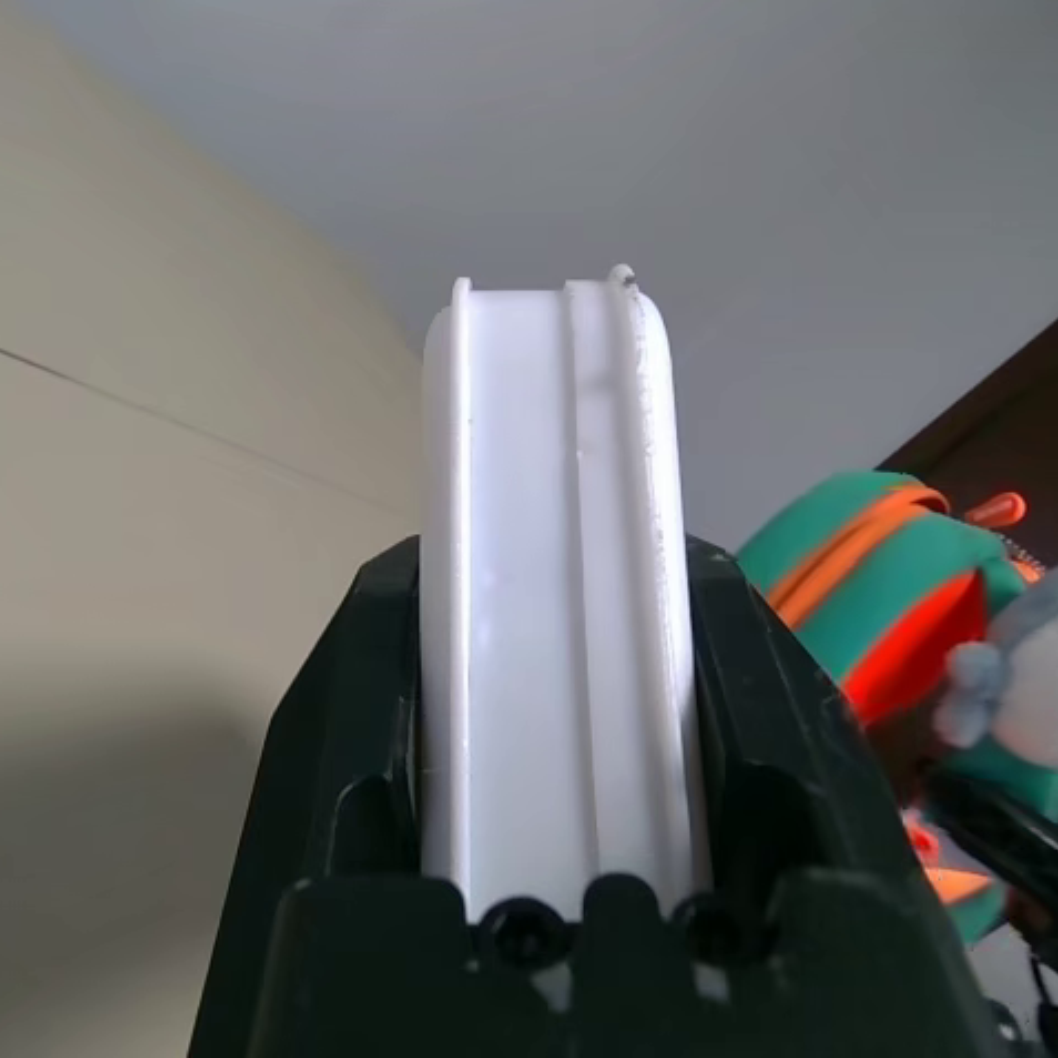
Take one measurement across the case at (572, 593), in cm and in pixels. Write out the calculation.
Actual size ≈ 2.7 cm
Edge pixels: (422, 603), (685, 586)
Size in pixels = √((685 − 422)² + (603 − 586)²) = 264 px
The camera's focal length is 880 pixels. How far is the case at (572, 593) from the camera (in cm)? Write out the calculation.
Distance = focal length × actual size / size in pixels = 880 × 2.7 / 264 = 9.0 cm
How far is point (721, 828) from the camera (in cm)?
7.9
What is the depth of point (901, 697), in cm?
35.7
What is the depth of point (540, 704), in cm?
8.6
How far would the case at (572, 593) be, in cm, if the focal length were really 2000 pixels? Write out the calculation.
Distance = focal length × actual size / size in pixels = 2000 × 2.7 / 264 = 20.5 cm
